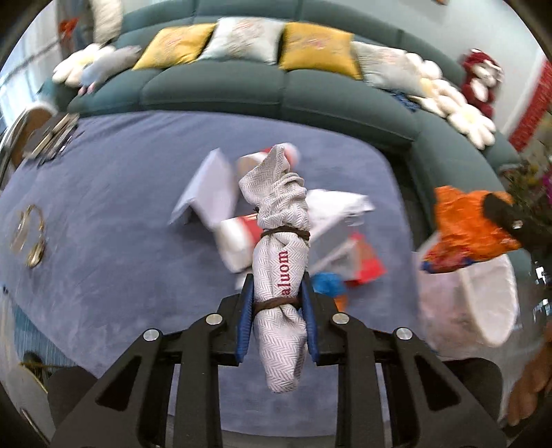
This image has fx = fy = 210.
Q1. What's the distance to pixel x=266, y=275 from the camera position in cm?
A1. Roughly 11.4 centimetres.

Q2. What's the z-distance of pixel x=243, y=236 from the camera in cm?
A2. Somewhere near 22.9 centimetres.

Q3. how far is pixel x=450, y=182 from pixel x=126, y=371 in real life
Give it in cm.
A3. Looks like 93.2 centimetres.

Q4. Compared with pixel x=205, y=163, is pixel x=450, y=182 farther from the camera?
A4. yes

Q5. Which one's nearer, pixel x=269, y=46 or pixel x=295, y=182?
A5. Pretty sure it's pixel x=295, y=182.

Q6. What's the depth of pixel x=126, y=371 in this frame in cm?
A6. Looks like 4.5 centimetres.

